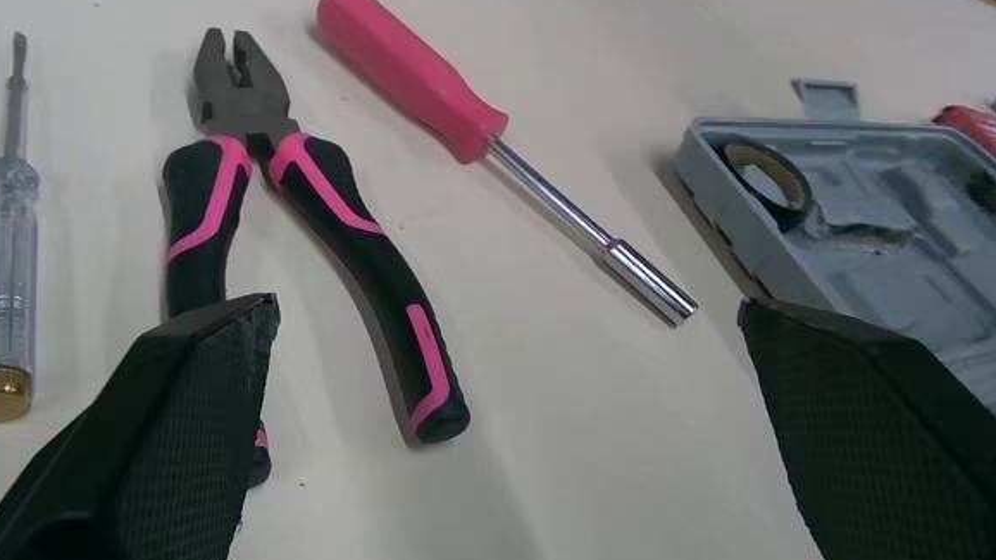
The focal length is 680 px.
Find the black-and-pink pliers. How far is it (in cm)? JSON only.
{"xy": [249, 126], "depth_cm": 19.6}
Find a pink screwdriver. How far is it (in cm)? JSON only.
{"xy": [429, 90], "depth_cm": 23.5}
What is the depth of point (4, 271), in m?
0.135
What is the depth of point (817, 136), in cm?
29.3
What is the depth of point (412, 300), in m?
0.170
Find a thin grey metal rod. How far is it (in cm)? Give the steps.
Location: (616, 254)
Edge pixels: (489, 145), (688, 316)
Apparent size = √((688 − 489)² + (316 − 145)²) = 262 px
Physical size ≈ 8.5 cm
Distance from the camera = focal length × physical size ÷ apparent size = 680 × 8.5 ÷ 262 = 22.1 cm
